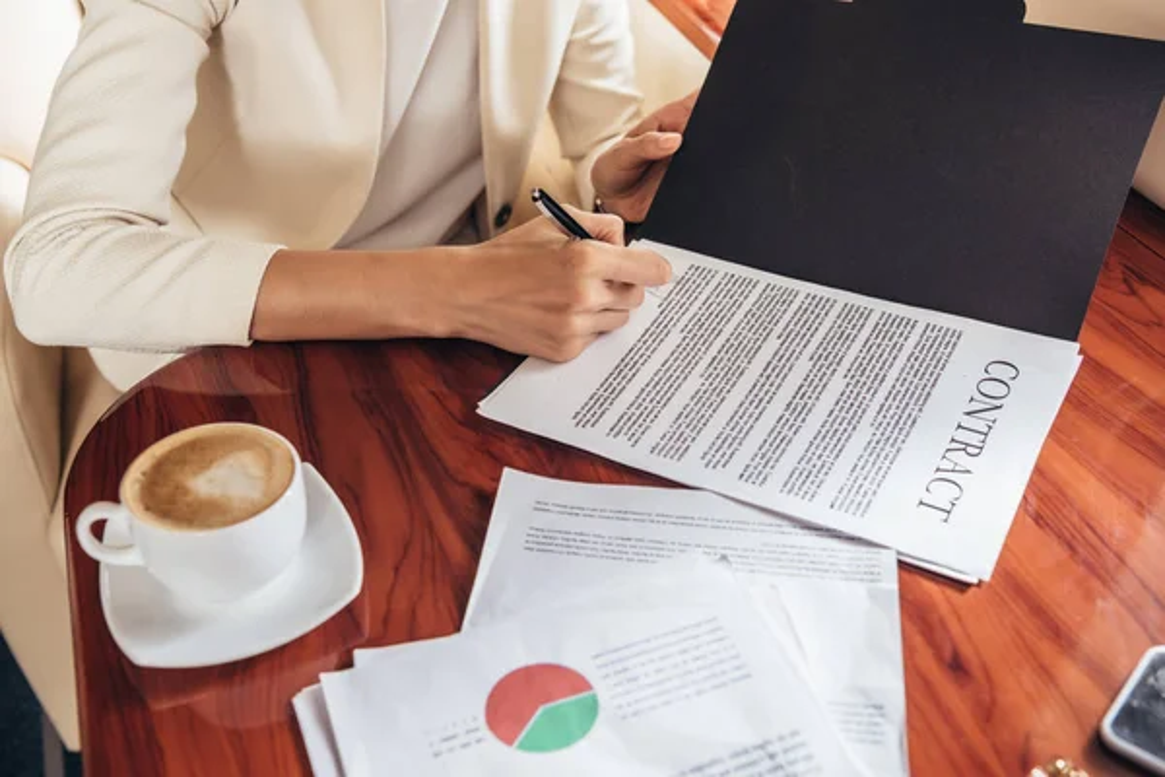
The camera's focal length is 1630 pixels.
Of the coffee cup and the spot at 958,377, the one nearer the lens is the coffee cup.
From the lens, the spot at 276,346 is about one hundred three centimetres away.
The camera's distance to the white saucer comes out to eighty-four centimetres.
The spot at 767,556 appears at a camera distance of eighty-eight centimetres.
